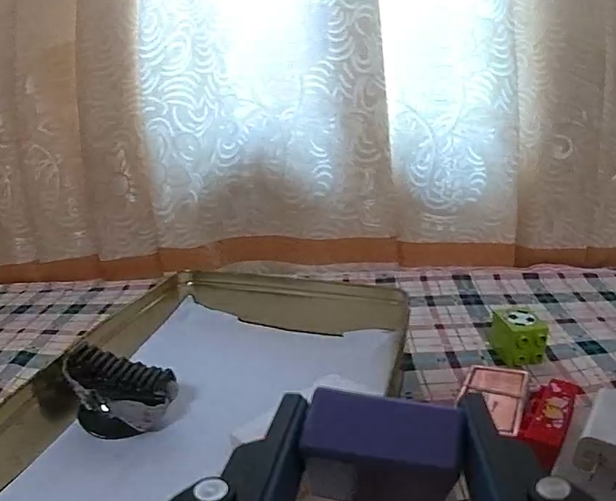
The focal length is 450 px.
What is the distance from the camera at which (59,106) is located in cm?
44.9

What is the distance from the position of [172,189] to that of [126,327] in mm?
211

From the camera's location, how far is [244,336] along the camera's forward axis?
0.349m

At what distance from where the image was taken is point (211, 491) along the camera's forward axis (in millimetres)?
77

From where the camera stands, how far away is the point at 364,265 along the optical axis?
50.6 cm

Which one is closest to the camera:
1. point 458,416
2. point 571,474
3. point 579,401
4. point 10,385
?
point 458,416

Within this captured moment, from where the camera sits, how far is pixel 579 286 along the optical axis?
0.431 metres

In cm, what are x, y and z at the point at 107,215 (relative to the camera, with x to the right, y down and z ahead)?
(-24.2, -4.5, 49.4)

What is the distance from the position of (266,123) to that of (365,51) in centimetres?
13.6

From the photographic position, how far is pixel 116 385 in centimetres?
22.7

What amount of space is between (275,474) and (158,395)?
0.166m

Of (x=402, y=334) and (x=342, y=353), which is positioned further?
(x=342, y=353)

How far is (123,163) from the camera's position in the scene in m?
0.467

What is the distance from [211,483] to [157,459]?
170 mm

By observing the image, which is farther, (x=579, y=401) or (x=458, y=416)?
(x=579, y=401)

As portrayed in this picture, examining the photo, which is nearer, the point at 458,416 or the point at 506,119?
the point at 458,416

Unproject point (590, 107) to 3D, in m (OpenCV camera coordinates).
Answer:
(0.318, -0.177, 0.420)

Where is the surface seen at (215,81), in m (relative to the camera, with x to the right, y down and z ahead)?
(-0.107, -0.187, 0.461)

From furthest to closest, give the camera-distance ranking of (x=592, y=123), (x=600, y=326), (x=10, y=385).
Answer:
1. (x=592, y=123)
2. (x=600, y=326)
3. (x=10, y=385)

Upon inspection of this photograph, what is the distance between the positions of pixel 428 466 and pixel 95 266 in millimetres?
521

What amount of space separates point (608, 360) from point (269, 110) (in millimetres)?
417

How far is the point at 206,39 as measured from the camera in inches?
17.28

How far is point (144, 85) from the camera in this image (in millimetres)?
427
